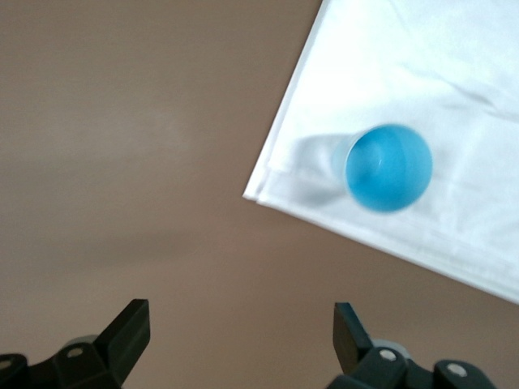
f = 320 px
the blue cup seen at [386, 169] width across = 8.7cm
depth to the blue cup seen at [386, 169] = 33.4cm
